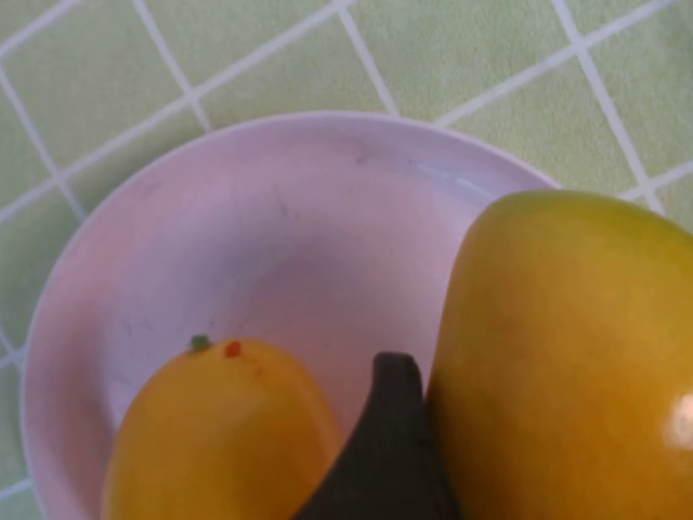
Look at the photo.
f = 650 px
**Question:** Work out how far the surface at x=190, y=75 is from the camera's viewpoint.
**Answer:** roughly 189mm

**Question:** What is the depth value of the plate at x=272, y=228?
**Answer:** roughly 189mm

**Question:** How far does the surface at x=167, y=260 lie from the point of view of this shot?
**Answer:** roughly 196mm

**Question:** Straight-line distance, the surface at x=190, y=75 to the plate at x=272, y=228?
**Answer:** roughly 50mm

**Question:** Given the surface at x=507, y=69 and the surface at x=67, y=356, return the one farther from the camera.
**Answer:** the surface at x=67, y=356

**Question:** Let me know the depth of the surface at x=56, y=320.
**Answer:** roughly 191mm

